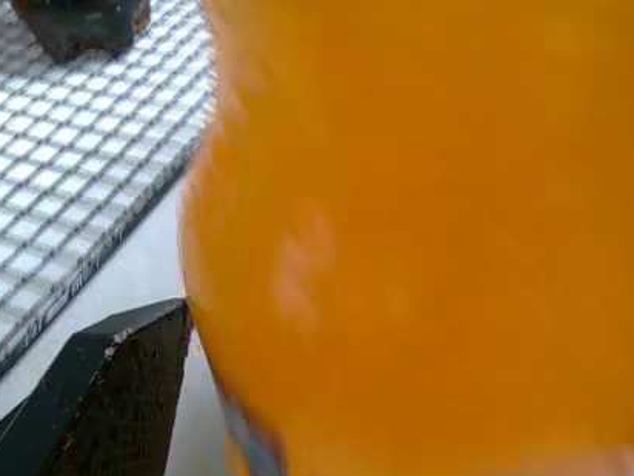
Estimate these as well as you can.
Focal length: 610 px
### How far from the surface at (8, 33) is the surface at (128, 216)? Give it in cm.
Roughly 16.9 cm.

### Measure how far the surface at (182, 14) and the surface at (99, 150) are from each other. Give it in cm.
Roughly 11.2 cm.

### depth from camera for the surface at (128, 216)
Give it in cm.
Roughly 21.7 cm.

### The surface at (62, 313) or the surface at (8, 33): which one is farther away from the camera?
The surface at (8, 33).

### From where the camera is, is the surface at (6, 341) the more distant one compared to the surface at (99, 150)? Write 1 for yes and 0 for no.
0

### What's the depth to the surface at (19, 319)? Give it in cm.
Roughly 18.8 cm.

